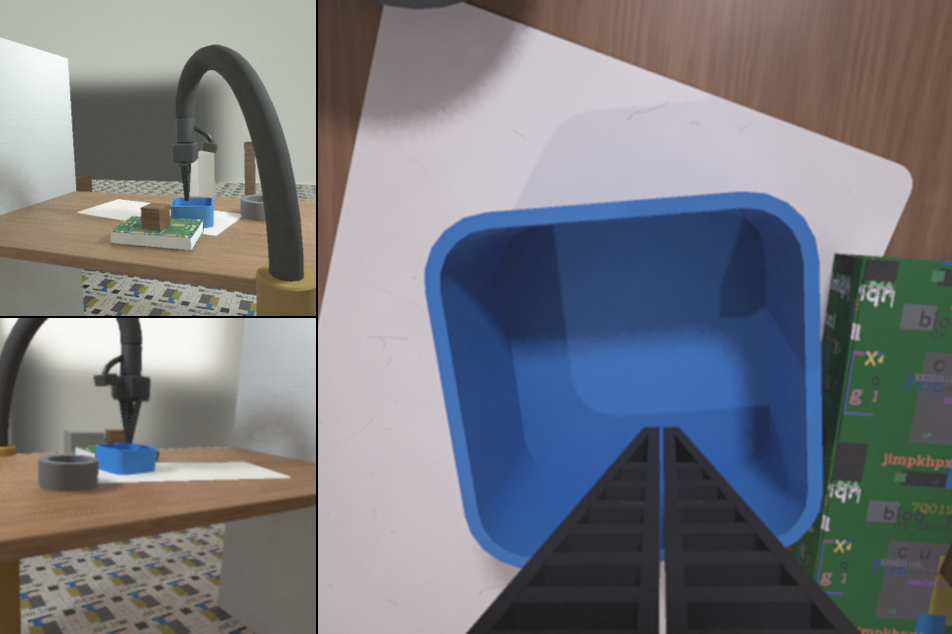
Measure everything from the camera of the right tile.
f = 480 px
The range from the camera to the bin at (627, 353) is 0.19 m.
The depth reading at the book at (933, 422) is 0.16 m.
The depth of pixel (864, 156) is 0.17 m.
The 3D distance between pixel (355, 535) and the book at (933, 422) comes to 0.24 m.
